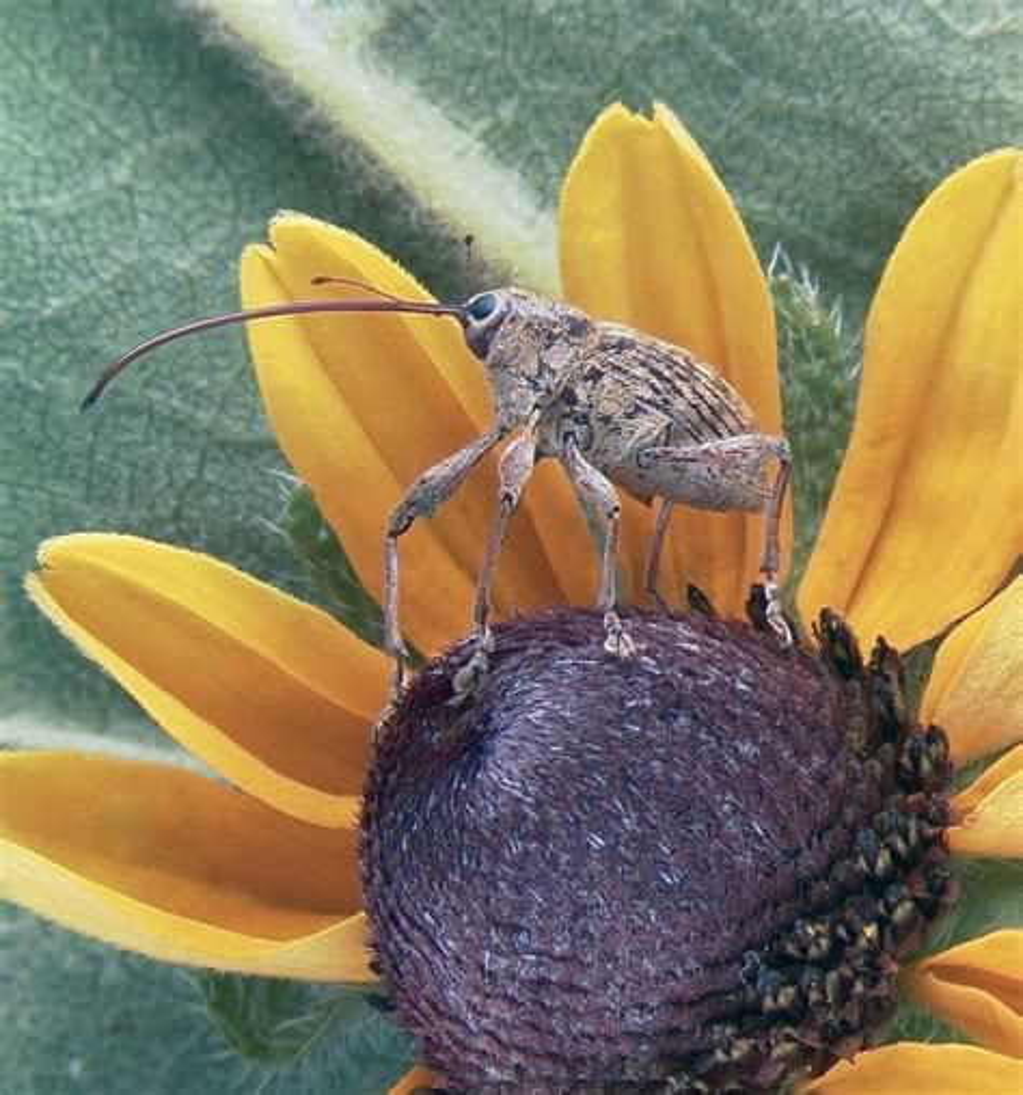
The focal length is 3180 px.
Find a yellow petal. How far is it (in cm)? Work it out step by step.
Position in the image: (680, 299)
Endpoints: (624, 109), (737, 610)
Size in the image = sqrt((737 - 624)^2 + (610 - 109)^2) = 514 px
Real size ≈ 1.3 cm
Depth = focal length * real size / size in the image = 3180 * 1.3 / 514 = 8.0 cm
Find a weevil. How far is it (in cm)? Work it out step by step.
Position in the image: (581, 426)
Endpoints: (134, 348), (782, 491)
Size in the image = sqrt((782 - 134)^2 + (491 - 348)^2) = 664 px
Real size ≈ 1.6 cm
Depth = focal length * real size / size in the image = 3180 * 1.6 / 664 = 7.7 cm
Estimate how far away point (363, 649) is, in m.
0.082
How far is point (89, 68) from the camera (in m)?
0.095
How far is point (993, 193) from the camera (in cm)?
7.8
